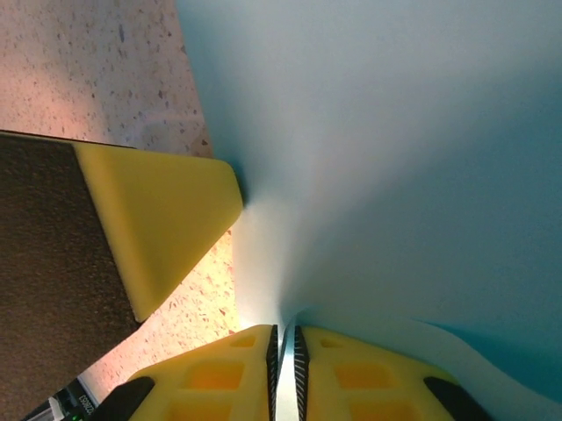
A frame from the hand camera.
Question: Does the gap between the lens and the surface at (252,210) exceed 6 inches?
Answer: Nope

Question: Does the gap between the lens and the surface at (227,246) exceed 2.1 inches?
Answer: Yep

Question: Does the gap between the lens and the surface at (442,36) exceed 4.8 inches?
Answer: Nope

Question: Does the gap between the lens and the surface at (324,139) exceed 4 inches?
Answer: Nope

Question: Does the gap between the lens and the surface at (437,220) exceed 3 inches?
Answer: Nope

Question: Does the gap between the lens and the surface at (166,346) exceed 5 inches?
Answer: Yep

